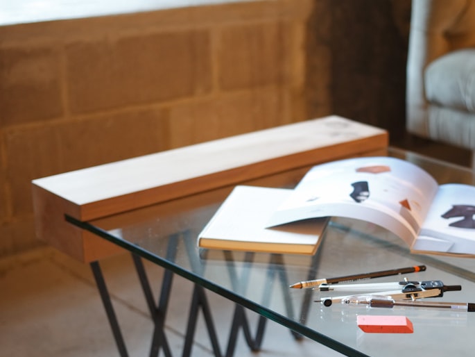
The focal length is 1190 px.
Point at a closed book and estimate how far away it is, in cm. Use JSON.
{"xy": [253, 224], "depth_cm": 138.0}
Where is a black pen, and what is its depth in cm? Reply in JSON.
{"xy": [358, 276], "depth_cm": 128.6}
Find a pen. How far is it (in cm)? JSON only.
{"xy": [411, 303], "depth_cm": 122.4}
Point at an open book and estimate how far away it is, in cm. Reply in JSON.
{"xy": [408, 207], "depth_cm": 140.6}
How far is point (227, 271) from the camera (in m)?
1.29
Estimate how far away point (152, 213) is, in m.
1.46
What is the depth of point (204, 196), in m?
1.52
